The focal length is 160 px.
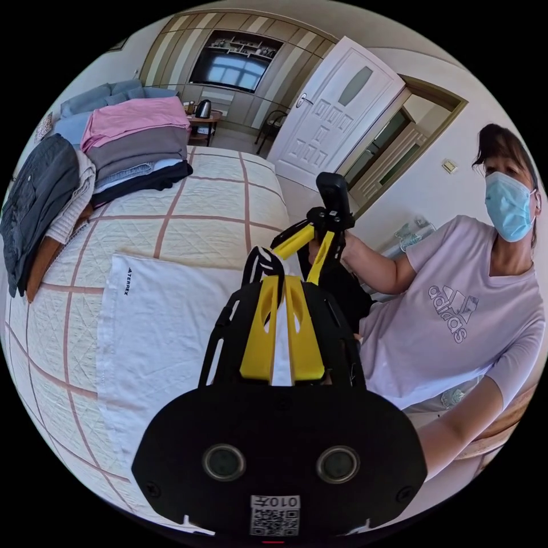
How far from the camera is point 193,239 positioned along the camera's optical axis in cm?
29.0

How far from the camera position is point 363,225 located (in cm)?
127.7

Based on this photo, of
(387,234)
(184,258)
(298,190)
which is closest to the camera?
(184,258)

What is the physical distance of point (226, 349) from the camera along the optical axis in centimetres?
7.0

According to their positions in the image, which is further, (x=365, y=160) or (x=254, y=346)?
(x=365, y=160)

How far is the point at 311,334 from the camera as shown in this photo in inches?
3.04

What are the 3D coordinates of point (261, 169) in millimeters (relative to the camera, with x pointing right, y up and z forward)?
(-58, 403, 503)

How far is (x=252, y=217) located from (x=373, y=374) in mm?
561

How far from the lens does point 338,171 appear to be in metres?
1.693

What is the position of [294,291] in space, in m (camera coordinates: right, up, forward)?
(0.012, -0.008, 0.107)

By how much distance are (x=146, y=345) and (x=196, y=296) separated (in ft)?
0.375

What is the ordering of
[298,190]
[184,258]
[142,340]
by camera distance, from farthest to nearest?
[298,190]
[184,258]
[142,340]

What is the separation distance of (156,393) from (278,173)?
6.987 ft

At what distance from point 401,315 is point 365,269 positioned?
162 millimetres

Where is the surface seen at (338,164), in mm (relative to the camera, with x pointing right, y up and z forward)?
(743, 1397, 1560)

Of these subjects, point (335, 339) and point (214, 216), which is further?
point (214, 216)

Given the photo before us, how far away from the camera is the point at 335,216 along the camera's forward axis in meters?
0.247

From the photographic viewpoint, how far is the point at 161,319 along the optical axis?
0.206 m

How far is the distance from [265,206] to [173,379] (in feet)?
1.451

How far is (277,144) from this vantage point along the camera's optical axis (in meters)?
1.350

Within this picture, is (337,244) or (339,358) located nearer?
(339,358)

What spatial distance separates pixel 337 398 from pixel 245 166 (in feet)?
2.051

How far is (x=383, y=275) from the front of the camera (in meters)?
0.378
